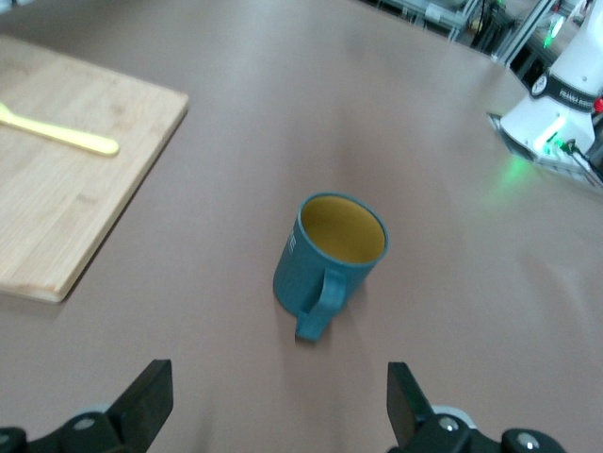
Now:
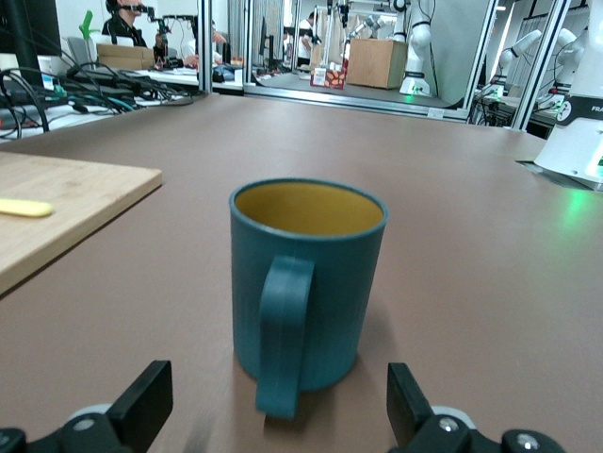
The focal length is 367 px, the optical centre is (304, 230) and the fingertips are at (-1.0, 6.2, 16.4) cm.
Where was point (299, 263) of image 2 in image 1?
[339, 275]
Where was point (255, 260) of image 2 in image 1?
[312, 265]
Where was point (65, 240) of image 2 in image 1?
[137, 181]
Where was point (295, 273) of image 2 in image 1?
[337, 283]
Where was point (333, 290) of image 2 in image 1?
[350, 284]
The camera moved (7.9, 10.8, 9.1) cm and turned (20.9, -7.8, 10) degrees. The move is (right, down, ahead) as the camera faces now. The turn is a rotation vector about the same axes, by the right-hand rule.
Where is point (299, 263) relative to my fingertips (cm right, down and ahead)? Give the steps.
Same point in image 1: (339, 275)
Lens distortion: small
With the camera's turn undone = (339, 275) rotated by (-20.9, 7.8, -10) degrees = (420, 414)
Parallax in y = 414 - 263 = 151 px
Pixels from centre = 414 - 230 = 184 px
Depth = (focal length · move down - pixels from centre · move ahead) / parallax = (367 · 10.8 - 184 · 9.1) / 151 = (3963.6 - 1674.4) / 151 = 2289.2 / 151 = 15.2 cm
Right of the camera = (x - centre x) · depth / focal length = (299 - 304) · 15.2 / 367 = -0.2 cm
Down from the camera = (y - centre y) · depth / focal length = (263 - 230) · 15.2 / 367 = 1.4 cm
Offset = (right, down, depth) - fingertips = (-0.2, 1.4, 15.2) - (-1.0, 6.2, 16.4) = (0.8, -4.8, -1.2) cm
Between the fingers? no
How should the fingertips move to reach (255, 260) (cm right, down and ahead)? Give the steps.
Same point in image 1: (312, 265)
Lens distortion: small
With the camera's turn undone = (312, 265) rotated by (-20.9, 7.8, -10) degrees = (386, 406)
Parallax in y = 406 - 260 = 146 px
Pixels from centre = 406 - 230 = 176 px
Depth = (focal length · move down - pixels from centre · move ahead) / parallax = (367 · 10.8 - 176 · 9.1) / 146 = (3963.6 - 1601.6) / 146 = 2362 / 146 = 16.2 cm
Right of the camera = (x - centre x) · depth / focal length = (255 - 304) · 16.2 / 367 = -2.2 cm
Down from the camera = (y - centre y) · depth / focal length = (260 - 230) · 16.2 / 367 = 1.3 cm
Offset = (right, down, depth) - fingertips = (-2.2, 1.3, 16.2) - (-1.0, 6.2, 16.4) = (-1.2, -4.9, -0.2) cm
Between the fingers? no
